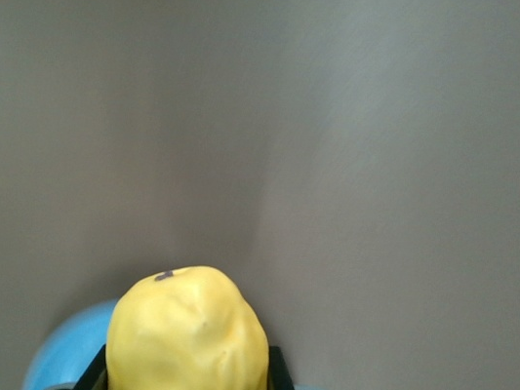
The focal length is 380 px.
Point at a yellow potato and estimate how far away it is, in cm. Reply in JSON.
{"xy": [186, 371], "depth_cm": 11.7}
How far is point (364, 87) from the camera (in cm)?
24.0
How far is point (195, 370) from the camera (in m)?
0.117
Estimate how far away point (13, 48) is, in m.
0.274
